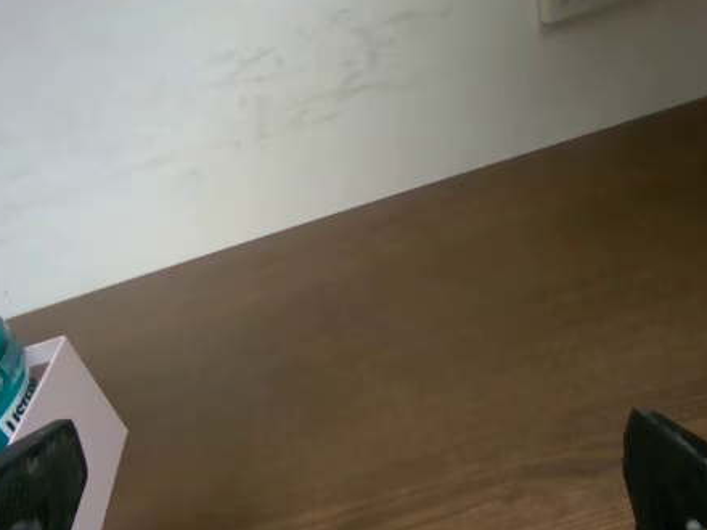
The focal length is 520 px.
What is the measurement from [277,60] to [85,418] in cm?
38.5

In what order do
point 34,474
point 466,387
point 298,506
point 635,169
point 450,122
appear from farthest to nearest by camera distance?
point 450,122, point 635,169, point 466,387, point 298,506, point 34,474

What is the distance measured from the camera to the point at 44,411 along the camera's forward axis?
29.3 centimetres

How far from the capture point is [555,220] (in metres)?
0.49

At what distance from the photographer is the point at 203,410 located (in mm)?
384

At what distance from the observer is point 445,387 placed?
0.34 meters

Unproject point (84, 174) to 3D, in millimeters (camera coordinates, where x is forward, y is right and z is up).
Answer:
(561, -298, 100)

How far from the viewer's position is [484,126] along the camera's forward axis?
60.5 cm

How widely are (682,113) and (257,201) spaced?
50.8 centimetres

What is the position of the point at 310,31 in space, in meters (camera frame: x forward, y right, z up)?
(0.528, -0.044, 0.240)

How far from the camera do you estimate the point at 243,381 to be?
0.40 metres

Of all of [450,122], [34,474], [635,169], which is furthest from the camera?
[450,122]

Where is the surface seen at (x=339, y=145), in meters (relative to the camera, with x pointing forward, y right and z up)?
(0.590, -0.016, 0.136)

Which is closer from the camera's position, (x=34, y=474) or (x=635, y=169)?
(x=34, y=474)

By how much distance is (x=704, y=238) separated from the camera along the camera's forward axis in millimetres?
410

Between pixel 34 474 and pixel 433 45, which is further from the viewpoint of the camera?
pixel 433 45

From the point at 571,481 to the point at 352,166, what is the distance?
41.8 centimetres

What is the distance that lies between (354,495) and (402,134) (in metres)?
0.41

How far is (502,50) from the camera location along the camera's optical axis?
567 millimetres

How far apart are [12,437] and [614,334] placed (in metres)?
0.36

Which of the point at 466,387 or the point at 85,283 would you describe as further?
the point at 85,283

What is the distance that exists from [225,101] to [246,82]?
0.03 m

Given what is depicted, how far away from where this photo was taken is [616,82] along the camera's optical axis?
606mm
